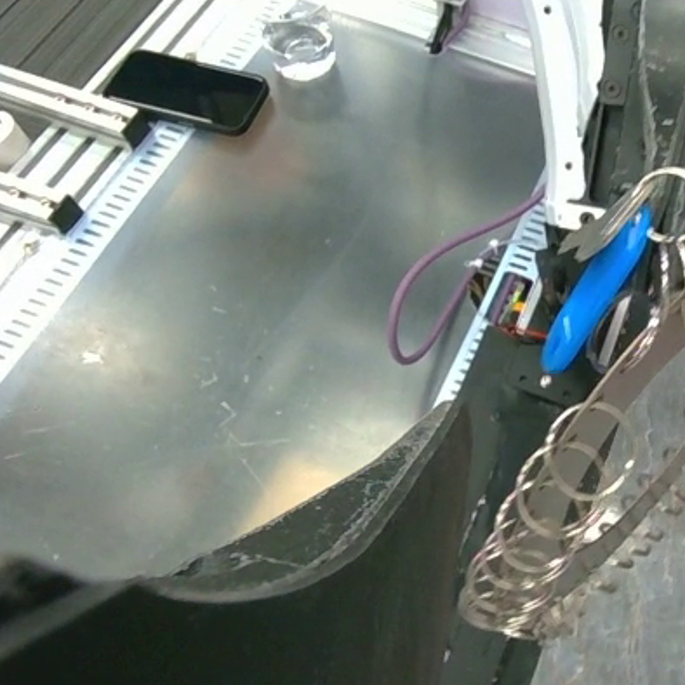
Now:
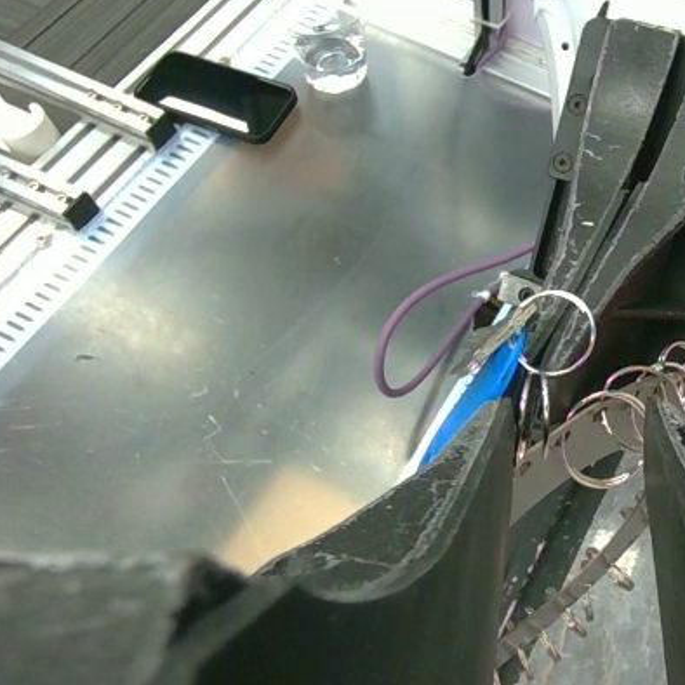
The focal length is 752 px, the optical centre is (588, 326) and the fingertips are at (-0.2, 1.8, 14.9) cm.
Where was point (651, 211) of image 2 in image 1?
out of view
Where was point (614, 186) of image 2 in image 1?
[681, 91]
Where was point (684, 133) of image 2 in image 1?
out of view
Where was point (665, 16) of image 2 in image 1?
out of view
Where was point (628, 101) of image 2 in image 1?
[680, 16]
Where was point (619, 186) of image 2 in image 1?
out of view
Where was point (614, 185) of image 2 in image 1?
[681, 89]
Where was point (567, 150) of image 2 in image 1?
[618, 74]
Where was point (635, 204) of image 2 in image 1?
out of view
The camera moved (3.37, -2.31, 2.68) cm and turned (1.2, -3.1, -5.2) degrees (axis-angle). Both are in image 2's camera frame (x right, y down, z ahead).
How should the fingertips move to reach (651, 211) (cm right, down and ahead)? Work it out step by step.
In image 1: out of view, so can't triangulate
Estimated depth ≈ 19.1 cm
Right of the camera = (x - centre x) * depth / focal length = (651 - 588) * 19.1 / 752 = 1.6 cm
Down from the camera = (y - centre y) * depth / focal length = (211 - 326) * 19.1 / 752 = -2.9 cm
From the fingertips = (right, down, depth) - fingertips = (1.6, -2.9, 19.1) - (-0.2, 1.8, 14.9) = (1.8, -4.7, 4.2) cm
If I closed now, would that point be between the fingertips? no
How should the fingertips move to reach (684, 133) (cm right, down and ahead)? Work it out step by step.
In image 1: out of view, so can't triangulate
Estimated depth ≈ 20.1 cm
Right of the camera = (x - centre x) * depth / focal length = (684 - 588) * 20.1 / 752 = 2.6 cm
Down from the camera = (y - centre y) * depth / focal length = (133 - 326) * 20.1 / 752 = -5.2 cm
From the fingertips = (right, down, depth) - fingertips = (2.6, -5.2, 20.1) - (-0.2, 1.8, 14.9) = (2.8, -7.0, 5.2) cm
If I closed now, would that point be between the fingertips? no
